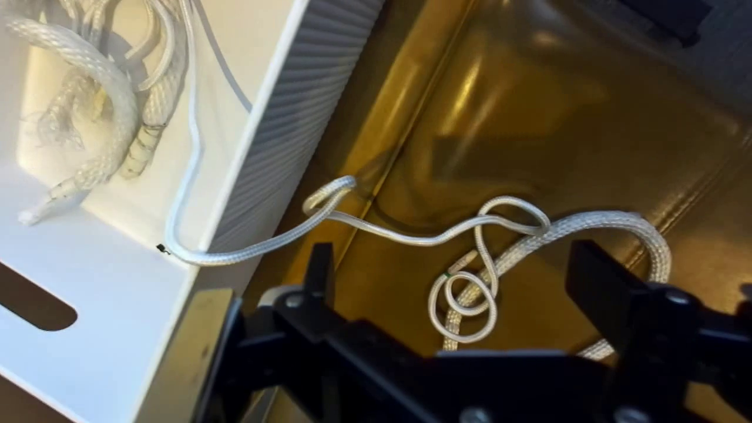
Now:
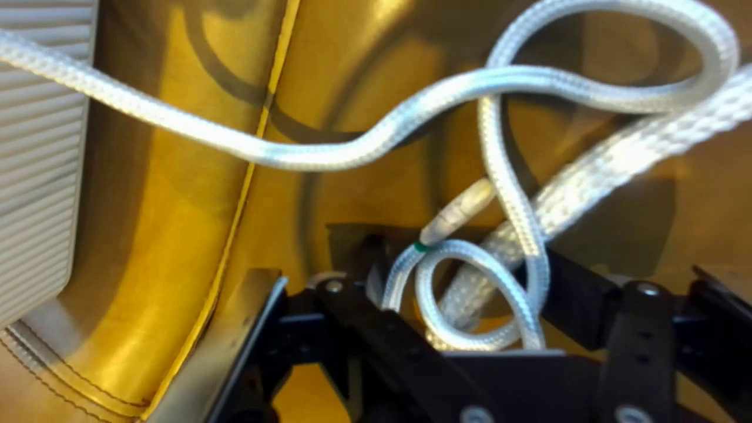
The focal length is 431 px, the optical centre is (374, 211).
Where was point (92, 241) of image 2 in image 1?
[262, 279]
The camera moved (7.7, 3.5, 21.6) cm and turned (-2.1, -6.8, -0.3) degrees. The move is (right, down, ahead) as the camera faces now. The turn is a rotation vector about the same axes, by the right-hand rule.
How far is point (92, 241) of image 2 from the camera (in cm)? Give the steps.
Match in image 1: (262, 279)
Lens distortion: small
With the camera's turn undone = (262, 279) rotated by (2.1, 6.8, 0.3) degrees = (315, 261)
Disparity in x = 315 - 92 = 223 px
Pixels from centre = 315 - 374 = -59 px
Depth = (focal length * move right - pixels from centre * move ahead) / disparity = (431 * 7.7 - (-59) * 21.6) / 223 = (3318.7 - (-1274.4)) / 223 = 4593.1 / 223 = 20.6 cm
